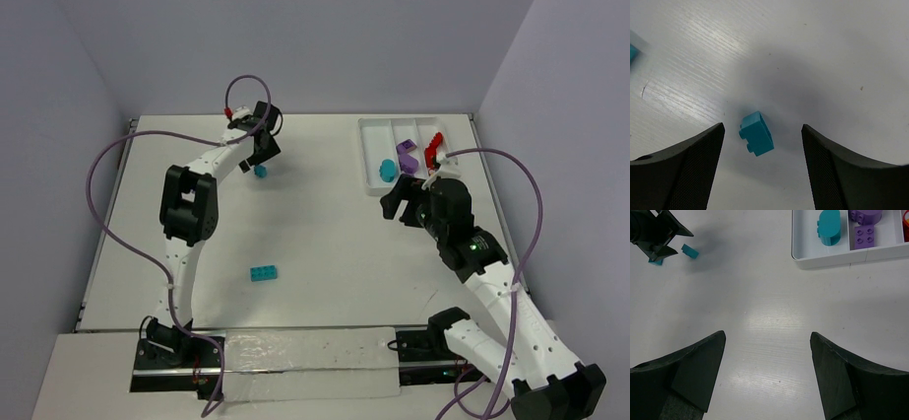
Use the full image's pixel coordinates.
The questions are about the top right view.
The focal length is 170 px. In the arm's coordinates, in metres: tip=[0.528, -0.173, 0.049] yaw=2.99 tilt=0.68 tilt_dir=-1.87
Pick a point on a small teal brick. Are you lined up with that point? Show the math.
Small teal brick: at (756, 133)
Where the gripper would land if lowered straight down: (761, 124)
Offset right in the picture ≈ -0.005 m
Offset up in the picture ≈ -0.009 m
Picture right, in the arm's axes = (cos(yaw), sin(yaw)) = (cos(2.99), sin(2.99)) = (-0.989, 0.151)
Picture up, in the arm's axes = (-sin(yaw), cos(yaw)) = (-0.151, -0.989)
Move = offset right × picture right + offset up × picture up = -0.005 × (-0.989, 0.151) + (-0.009) × (-0.151, -0.989) = (0.006, 0.008) m
Goal = tip + move = (0.528, -0.173) + (0.006, 0.008) = (0.534, -0.165) m
Distance to move = √(0.006² + 0.008²) = 0.010 m
Lined up (within 0.02 m)? 0.010 < 0.02, so yes
